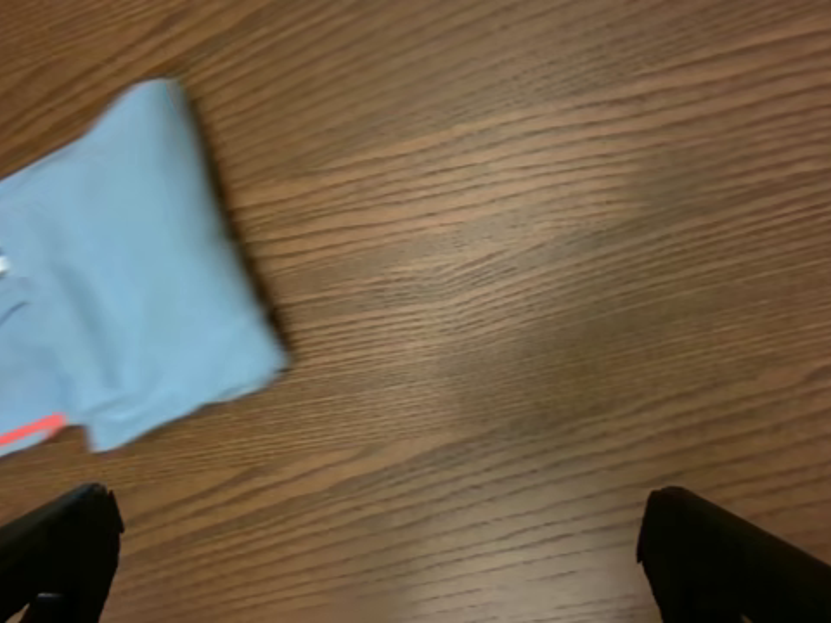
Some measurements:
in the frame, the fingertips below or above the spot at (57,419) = below
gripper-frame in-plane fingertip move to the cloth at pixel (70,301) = 7.3 inches left; 2.5 inches down
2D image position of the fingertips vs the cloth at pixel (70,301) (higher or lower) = lower
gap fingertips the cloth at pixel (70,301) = 12.0 inches
